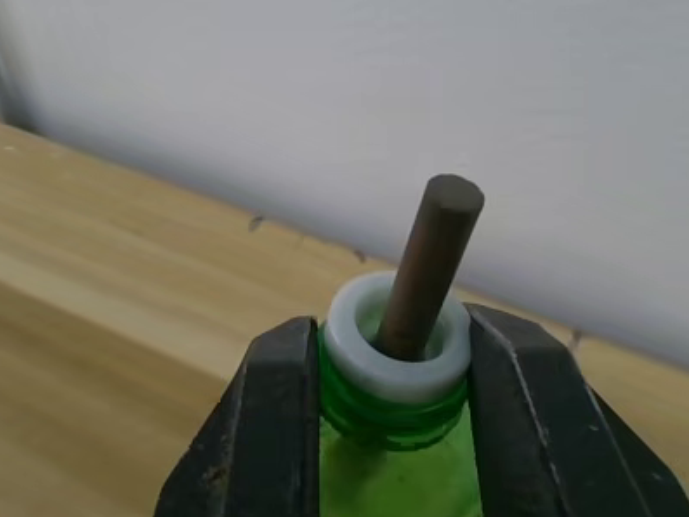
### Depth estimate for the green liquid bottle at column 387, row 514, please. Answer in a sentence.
It's about 9.6 centimeters away.

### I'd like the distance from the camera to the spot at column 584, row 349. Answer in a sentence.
It's about 17.9 centimeters away.

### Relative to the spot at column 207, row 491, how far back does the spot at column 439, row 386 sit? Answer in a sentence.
I'd say 2.4 centimeters.

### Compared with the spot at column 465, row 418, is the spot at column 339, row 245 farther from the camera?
yes

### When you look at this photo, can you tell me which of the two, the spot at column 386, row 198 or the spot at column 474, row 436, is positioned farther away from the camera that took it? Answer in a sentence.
The spot at column 386, row 198 sits farther back.

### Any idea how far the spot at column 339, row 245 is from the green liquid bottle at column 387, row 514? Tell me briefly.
About 10.7 centimeters apart.

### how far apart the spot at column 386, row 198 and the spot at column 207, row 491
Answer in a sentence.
I get 14.0 centimeters.

